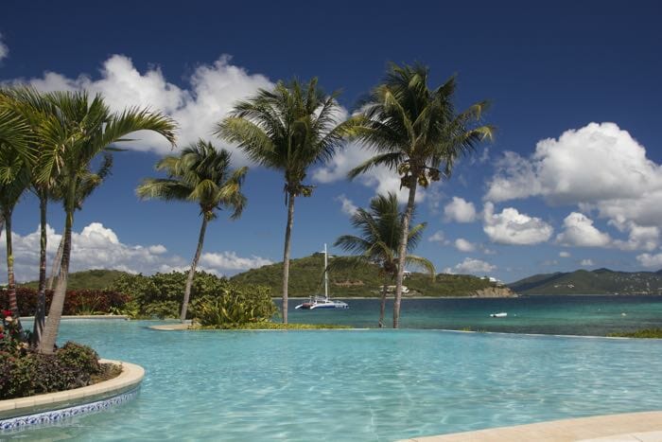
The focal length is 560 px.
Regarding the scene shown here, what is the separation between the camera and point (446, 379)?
10977 millimetres

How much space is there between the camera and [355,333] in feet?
66.6

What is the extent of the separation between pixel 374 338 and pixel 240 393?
9.85 m

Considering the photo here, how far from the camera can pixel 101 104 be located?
9703 mm

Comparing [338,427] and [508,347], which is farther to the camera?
[508,347]

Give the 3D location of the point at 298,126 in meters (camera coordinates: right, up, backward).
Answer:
(-1.28, 3.71, -22.03)

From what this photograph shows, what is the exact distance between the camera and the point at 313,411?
828 centimetres

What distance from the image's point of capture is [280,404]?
8719mm

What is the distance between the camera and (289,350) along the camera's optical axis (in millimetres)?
15469

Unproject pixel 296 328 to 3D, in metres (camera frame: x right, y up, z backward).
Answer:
(-1.30, -4.07, -21.20)

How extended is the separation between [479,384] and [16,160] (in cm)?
915

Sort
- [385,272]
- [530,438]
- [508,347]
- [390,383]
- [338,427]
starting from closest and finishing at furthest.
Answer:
[530,438] → [338,427] → [390,383] → [508,347] → [385,272]

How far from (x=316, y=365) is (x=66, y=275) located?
5772mm

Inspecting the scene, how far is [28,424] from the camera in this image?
24.1 feet

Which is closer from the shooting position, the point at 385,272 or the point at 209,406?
the point at 209,406

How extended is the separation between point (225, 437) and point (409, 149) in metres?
17.8

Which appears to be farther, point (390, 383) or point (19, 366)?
point (390, 383)

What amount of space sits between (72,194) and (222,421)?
4.67m

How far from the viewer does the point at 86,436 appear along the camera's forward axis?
6.98m

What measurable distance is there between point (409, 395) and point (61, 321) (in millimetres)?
22299

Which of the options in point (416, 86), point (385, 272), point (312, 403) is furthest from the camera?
point (385, 272)

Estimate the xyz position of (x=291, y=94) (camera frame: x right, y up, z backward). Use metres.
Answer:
(-1.58, 5.11, -22.64)

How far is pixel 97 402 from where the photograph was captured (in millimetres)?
8320
